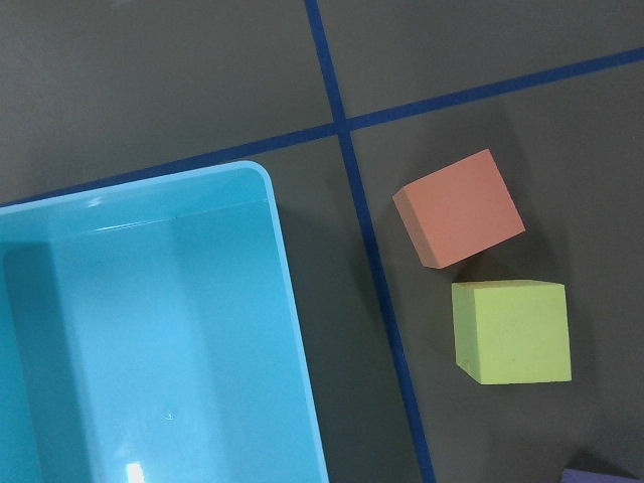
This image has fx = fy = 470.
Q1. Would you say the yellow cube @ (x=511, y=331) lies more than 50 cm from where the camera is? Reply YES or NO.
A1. NO.

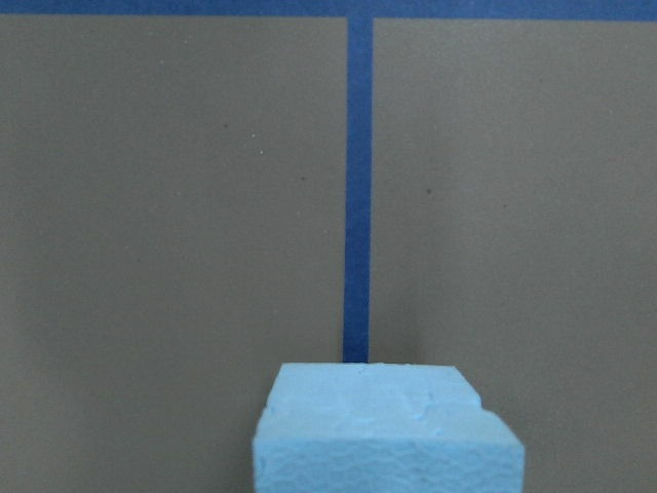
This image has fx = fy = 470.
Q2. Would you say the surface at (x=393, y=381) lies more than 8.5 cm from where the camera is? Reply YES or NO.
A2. YES.

